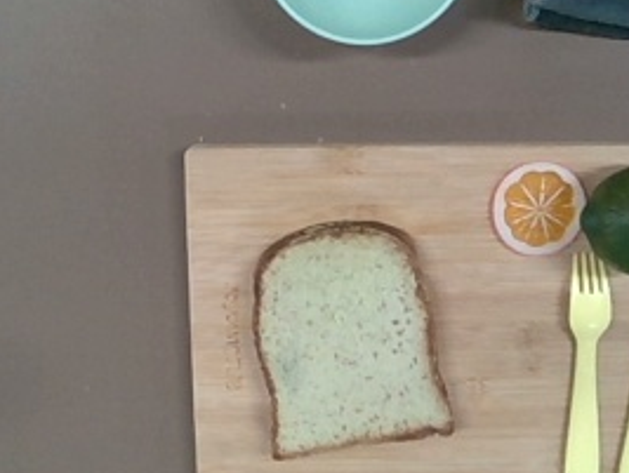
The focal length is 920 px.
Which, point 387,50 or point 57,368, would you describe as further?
point 57,368

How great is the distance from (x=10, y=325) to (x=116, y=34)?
0.20m

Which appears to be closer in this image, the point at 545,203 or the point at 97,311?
the point at 545,203

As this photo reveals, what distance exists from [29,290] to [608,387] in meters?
0.37

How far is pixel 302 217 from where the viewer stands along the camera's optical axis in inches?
21.98

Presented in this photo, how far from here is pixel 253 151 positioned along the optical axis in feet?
1.81

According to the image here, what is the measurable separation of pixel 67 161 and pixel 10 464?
0.21m

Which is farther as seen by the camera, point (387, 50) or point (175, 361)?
point (175, 361)

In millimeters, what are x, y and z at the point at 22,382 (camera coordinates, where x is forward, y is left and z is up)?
(601, 191, -95)

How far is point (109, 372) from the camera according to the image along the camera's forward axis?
59.9 cm

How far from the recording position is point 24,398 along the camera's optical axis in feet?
1.98

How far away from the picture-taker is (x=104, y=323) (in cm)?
59.2

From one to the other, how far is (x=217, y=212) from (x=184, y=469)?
18.0 centimetres

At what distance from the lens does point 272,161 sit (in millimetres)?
551

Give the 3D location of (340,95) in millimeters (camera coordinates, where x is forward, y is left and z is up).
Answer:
(555, -16, 87)

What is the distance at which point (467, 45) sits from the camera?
1.792 feet

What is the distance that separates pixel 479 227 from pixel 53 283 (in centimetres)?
27.2

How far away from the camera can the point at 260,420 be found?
59.1 centimetres

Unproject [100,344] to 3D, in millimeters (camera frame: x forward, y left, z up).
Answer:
(595, 139, -70)

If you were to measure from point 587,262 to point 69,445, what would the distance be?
0.35 m

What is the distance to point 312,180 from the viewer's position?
55.3cm
